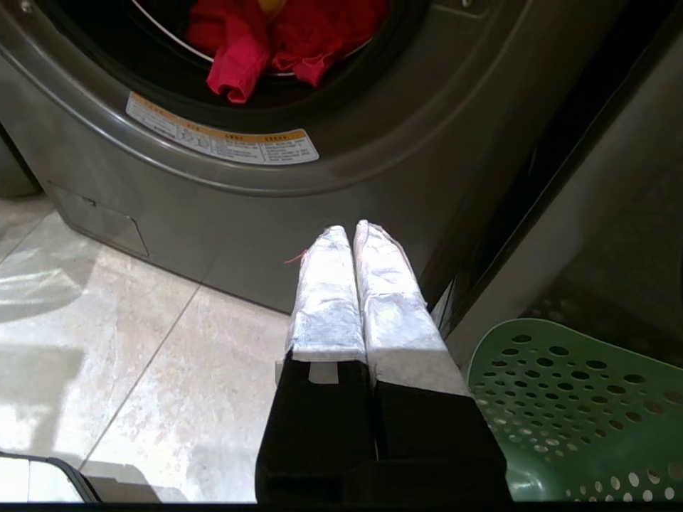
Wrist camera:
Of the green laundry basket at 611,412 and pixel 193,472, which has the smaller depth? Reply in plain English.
In this photo, of the green laundry basket at 611,412 and pixel 193,472, the one closer to the camera is the green laundry basket at 611,412.

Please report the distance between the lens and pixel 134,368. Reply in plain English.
Looking through the camera, pixel 134,368 is about 0.714m away.

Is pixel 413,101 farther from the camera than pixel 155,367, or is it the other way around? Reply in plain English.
Checking pixel 413,101 against pixel 155,367, the farther from the camera turns out to be pixel 155,367.

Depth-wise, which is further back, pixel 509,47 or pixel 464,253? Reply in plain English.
Comparing pixel 509,47 with pixel 464,253, the object at greater depth is pixel 464,253.

